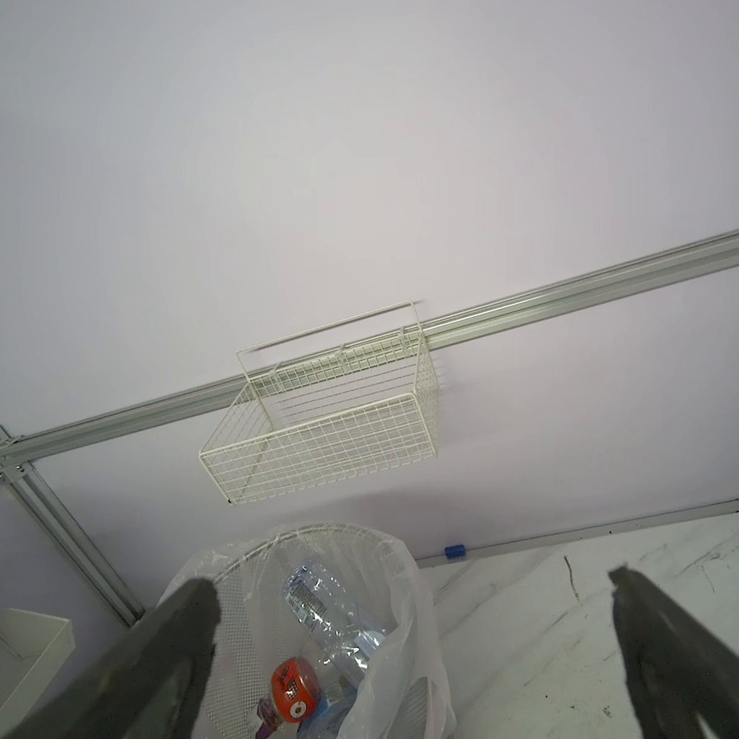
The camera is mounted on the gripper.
Forward distance along the tool axis, fingertips to the bagged bin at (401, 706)? Tell me briefly. 9.4 cm in the pointing direction.
If I want the fingers aimed exactly at the bagged bin, how do I shift them without going forward? Answer in a sentence. Translate 0.3 cm to the left and 24.7 cm down.
